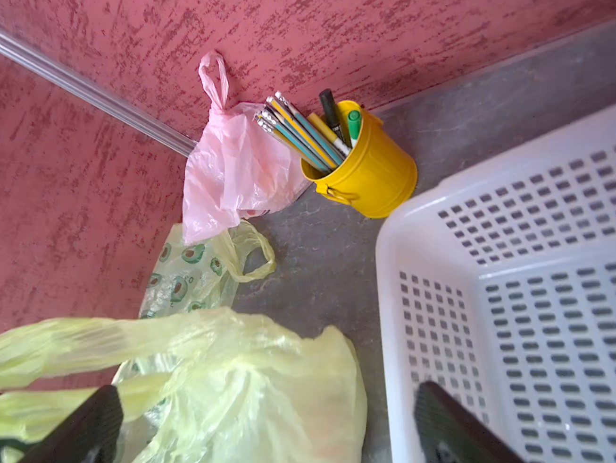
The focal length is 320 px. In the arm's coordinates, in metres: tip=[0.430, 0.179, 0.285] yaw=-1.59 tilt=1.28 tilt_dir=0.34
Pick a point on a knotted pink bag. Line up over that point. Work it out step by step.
Knotted pink bag: at (237, 176)
Where the gripper would land: (543, 454)
Error right in the image ≈ -0.214 m
Error up in the image ≈ 0.333 m
Image right, in the arm's axes = (cos(yaw), sin(yaw)) = (cos(-1.59), sin(-1.59)) = (-0.019, -1.000)
Image up, in the arm's axes = (-sin(yaw), cos(yaw)) = (1.000, -0.019)
Move = error right × image right + error up × image up = -0.214 × (-0.019, -1.000) + 0.333 × (1.000, -0.019) = (0.337, 0.208) m
Goal = tip + move = (0.430, 0.179) + (0.337, 0.208) = (0.767, 0.387) m
Length of the move = √(0.337² + 0.208²) = 0.396 m
Already lined up (within 0.02 m)? 0.396 ≥ 0.02, so no
